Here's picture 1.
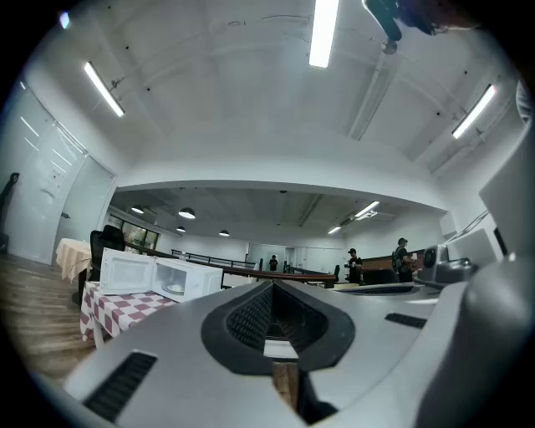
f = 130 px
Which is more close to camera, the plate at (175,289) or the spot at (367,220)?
The plate at (175,289).
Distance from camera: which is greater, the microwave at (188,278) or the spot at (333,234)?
The spot at (333,234).
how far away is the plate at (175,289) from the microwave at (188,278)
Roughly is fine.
0.2 m.
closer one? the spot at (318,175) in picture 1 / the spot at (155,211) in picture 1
The spot at (318,175) in picture 1.
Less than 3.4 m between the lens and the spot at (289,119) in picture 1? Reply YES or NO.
YES.
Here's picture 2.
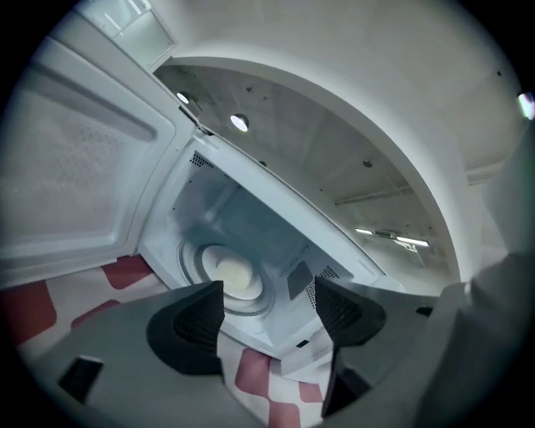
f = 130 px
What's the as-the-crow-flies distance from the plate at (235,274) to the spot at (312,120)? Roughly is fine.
3.5 m.
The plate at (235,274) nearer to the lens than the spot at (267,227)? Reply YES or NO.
YES.
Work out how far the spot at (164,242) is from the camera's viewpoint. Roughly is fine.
0.2 m.
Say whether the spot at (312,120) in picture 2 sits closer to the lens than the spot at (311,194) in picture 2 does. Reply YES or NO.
YES.
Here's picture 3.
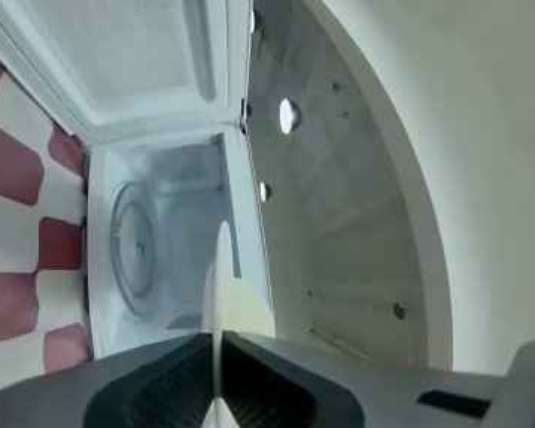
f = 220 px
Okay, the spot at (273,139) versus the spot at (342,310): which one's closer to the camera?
The spot at (342,310).
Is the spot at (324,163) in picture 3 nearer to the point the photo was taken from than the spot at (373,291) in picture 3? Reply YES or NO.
NO.
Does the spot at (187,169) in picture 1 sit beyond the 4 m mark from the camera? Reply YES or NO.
NO.
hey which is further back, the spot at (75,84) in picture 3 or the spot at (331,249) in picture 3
The spot at (331,249) in picture 3.
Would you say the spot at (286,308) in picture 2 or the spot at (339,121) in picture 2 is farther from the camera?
The spot at (339,121) in picture 2.
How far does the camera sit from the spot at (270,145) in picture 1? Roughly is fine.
1.9 m.
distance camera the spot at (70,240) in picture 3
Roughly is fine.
0.2 m.
